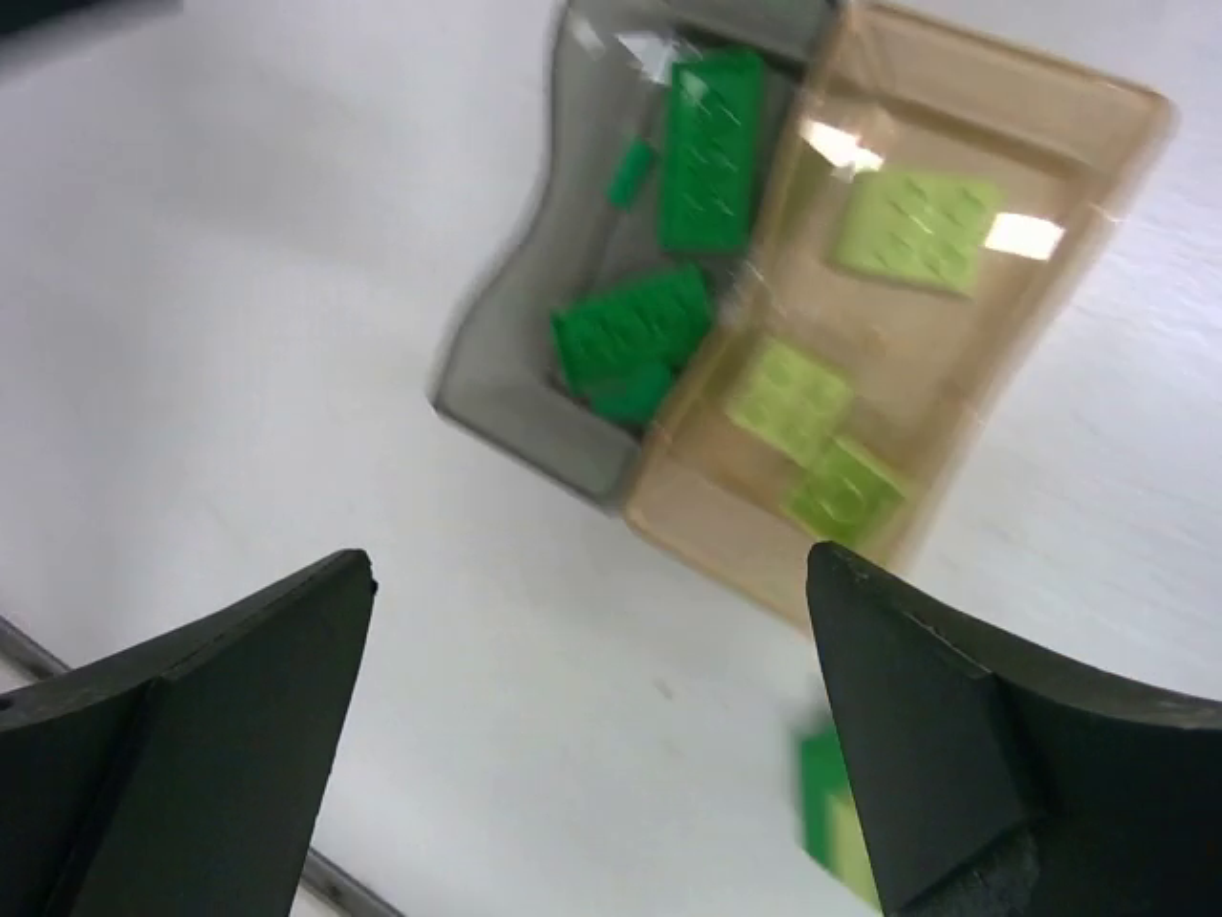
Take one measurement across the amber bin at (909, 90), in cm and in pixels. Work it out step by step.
True span ≈ 18.7 cm
Edge pixels: (715, 576), (1019, 48)
Span in the image = √((1019 - 715)² + (576 - 48)²) = 609 px
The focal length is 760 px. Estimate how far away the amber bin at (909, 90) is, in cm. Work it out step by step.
Depth = focal length × true span / span in the image = 760 × 18.7 / 609 = 23.3 cm
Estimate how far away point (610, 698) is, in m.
0.332
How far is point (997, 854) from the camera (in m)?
0.076
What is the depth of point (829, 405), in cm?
24.9
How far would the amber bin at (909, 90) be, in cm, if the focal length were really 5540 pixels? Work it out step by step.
Depth = focal length × true span / span in the image = 5540 × 18.7 / 609 = 170.1 cm
